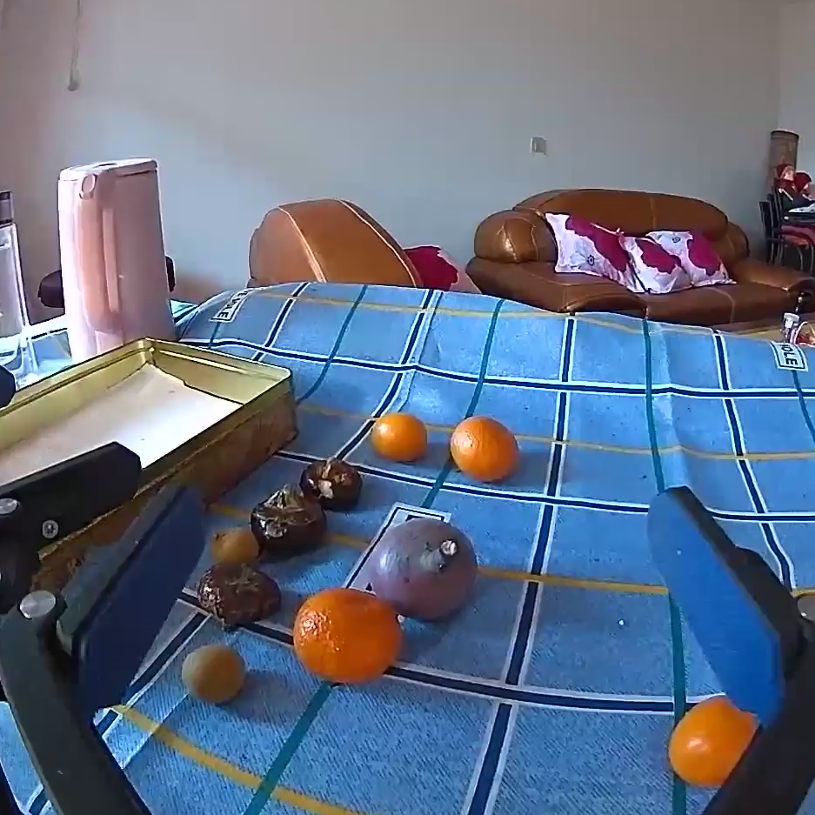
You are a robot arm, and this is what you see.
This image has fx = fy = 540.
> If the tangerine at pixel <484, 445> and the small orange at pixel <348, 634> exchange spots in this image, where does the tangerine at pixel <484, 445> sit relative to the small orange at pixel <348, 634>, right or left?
left
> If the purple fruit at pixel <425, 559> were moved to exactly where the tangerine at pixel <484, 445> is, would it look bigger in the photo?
no
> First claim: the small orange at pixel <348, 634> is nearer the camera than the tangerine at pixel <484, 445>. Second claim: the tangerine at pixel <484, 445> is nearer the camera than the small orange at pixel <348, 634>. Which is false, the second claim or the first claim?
the second claim
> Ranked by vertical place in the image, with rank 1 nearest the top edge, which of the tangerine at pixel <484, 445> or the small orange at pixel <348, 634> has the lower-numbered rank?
the tangerine
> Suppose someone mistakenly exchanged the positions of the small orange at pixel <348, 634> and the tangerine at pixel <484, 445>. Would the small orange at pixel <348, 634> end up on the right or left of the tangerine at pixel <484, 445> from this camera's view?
right
